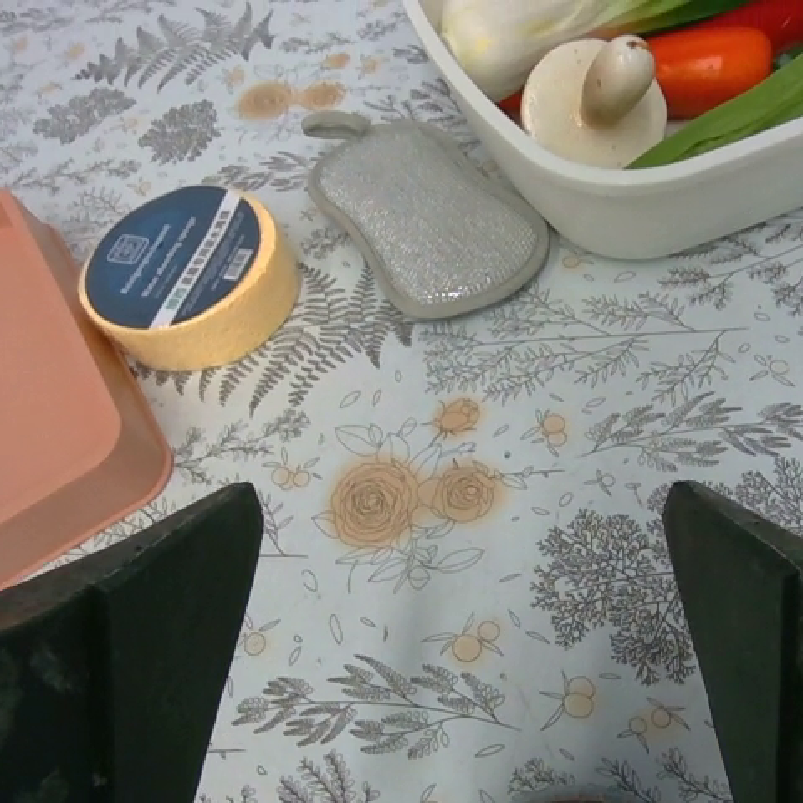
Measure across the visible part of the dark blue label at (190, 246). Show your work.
Real size ~ 9.3 cm
Opposite edges: (95, 308), (252, 208)
Size in pixels = sqrt((252 - 95)**2 + (308 - 208)**2) = 186 px
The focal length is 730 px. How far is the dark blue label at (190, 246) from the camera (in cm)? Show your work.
Depth = focal length * real size / size in pixels = 730 * 9.3 / 186 = 36.5 cm
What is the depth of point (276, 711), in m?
0.285
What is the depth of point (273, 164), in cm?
45.5
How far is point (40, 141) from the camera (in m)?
0.505
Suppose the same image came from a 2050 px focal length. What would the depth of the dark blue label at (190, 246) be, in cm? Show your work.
Depth = focal length * real size / size in pixels = 2050 * 9.3 / 186 = 102.5 cm
